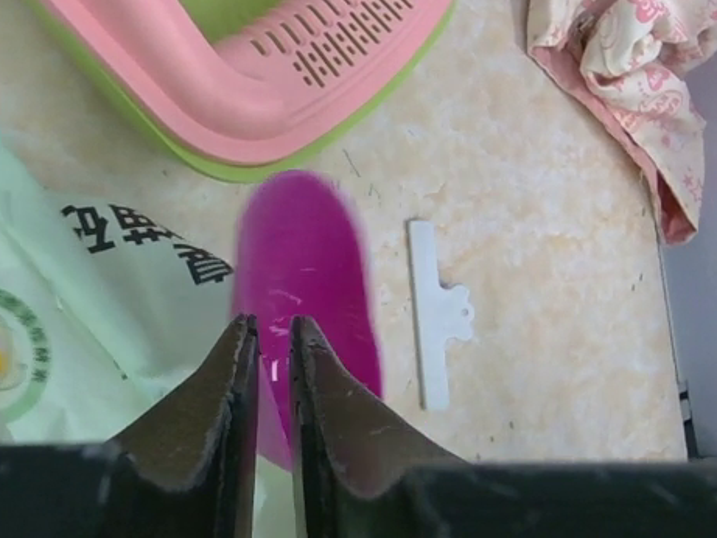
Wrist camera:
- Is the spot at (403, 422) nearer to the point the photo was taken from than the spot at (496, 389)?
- Yes
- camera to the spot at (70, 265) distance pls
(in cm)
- About 21.9 cm
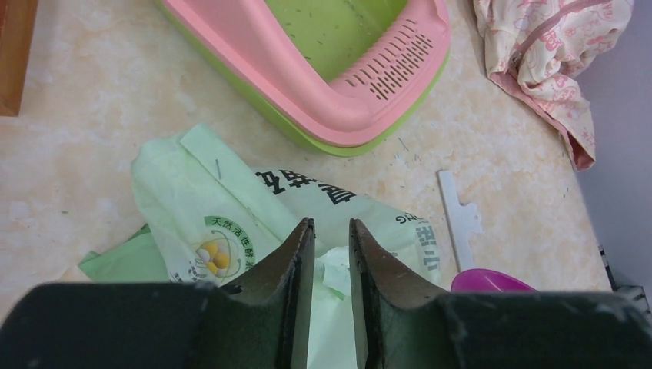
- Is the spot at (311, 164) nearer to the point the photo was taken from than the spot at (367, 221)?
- No
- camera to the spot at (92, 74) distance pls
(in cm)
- About 33.5 cm
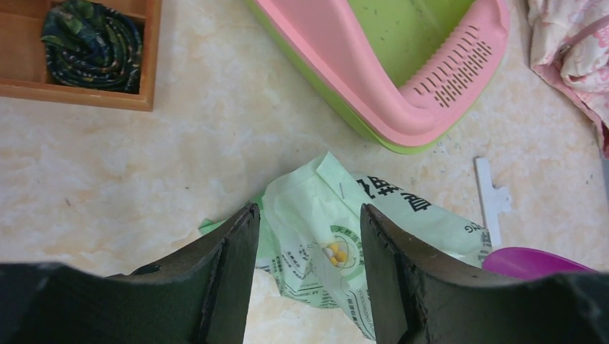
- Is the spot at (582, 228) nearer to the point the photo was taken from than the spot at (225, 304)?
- No
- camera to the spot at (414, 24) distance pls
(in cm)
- About 48.3 cm
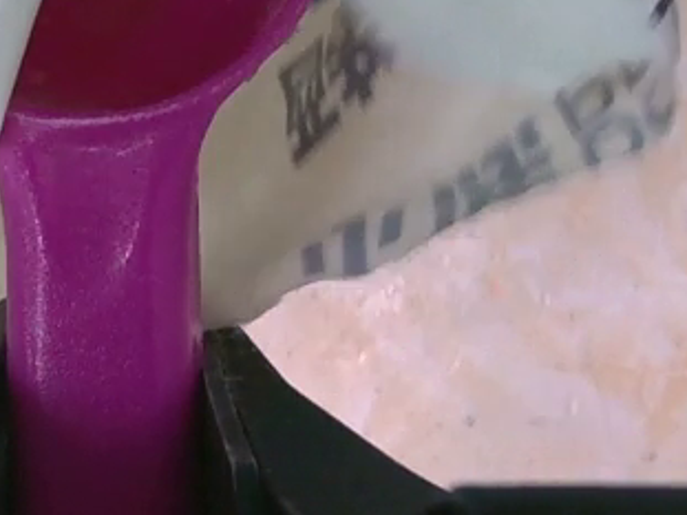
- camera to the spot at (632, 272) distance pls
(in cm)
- About 28.1 cm
